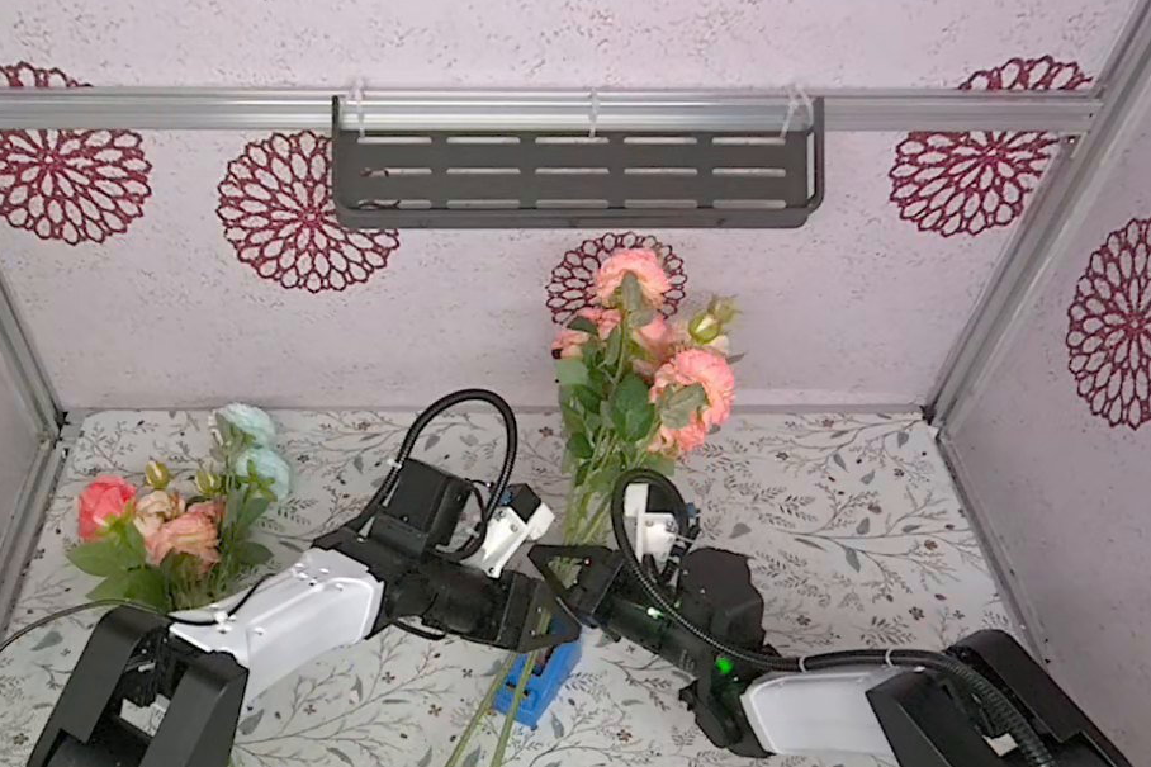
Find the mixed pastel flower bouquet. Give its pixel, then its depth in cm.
(189, 534), 100.9 cm
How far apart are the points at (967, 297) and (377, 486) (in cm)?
76.0
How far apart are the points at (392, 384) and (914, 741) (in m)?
0.85
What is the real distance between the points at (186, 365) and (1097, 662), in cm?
110.4
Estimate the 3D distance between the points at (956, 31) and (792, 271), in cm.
29.2
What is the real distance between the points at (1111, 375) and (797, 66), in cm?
45.9
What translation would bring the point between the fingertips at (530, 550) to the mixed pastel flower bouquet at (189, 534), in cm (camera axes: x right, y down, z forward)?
-35.7, -1.2, 10.3
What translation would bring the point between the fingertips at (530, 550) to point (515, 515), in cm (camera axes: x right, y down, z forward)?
-1.9, -3.5, -6.2
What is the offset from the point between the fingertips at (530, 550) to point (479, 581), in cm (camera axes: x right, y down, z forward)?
-5.1, 2.2, -8.7
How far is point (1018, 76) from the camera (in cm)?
94.3
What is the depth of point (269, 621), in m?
0.59
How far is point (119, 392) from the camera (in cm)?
125.1
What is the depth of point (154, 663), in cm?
55.3
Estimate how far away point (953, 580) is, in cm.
107.7
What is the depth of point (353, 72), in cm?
92.9
